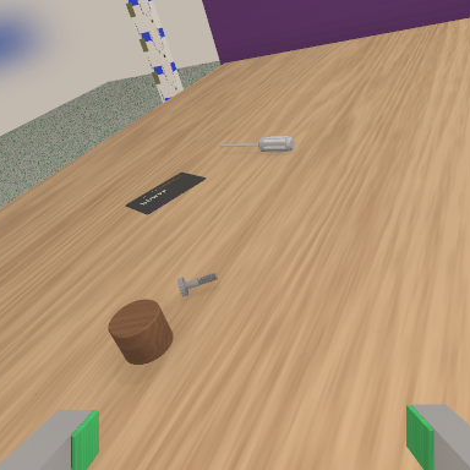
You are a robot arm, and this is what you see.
by how far is the cylinder at x=141, y=332 above or below the gripper axis in the wrist cam image
Give it in centimeters. Tell me briefly.
It's 0.8 centimetres up.
how much further does the gripper need to advance to be level with the cylinder at x=141, y=332
Give it in centimeters. Tell me briefly.
12.2 centimetres in the pointing direction.
Still short of the screwdriver at x=271, y=145 after the jaws advance 17 centimetres straight ahead?
Yes
Are the gripper and the bolt at x=195, y=283 aligned to within 3 centimetres?
No
In your own frame, how far and which ways do you need to move to touch the card at x=164, y=192 in centimeters? Tell me briefly.
That's 10.3 centimetres to the left, 11.8 centimetres up and 36.4 centimetres forward.
Which horizontal and vertical shift centers the end effector on the spot at x=191, y=469 in centimeters? Tell me briefly.
That's 3.1 centimetres to the left and 4.8 centimetres down.
For the fingers to point straight at the screwdriver at x=271, y=145, how much horizontal and vertical travel is needed in centimeters? Tell me briefly.
Correction is 2.2 centimetres to the right and 17.6 centimetres up.
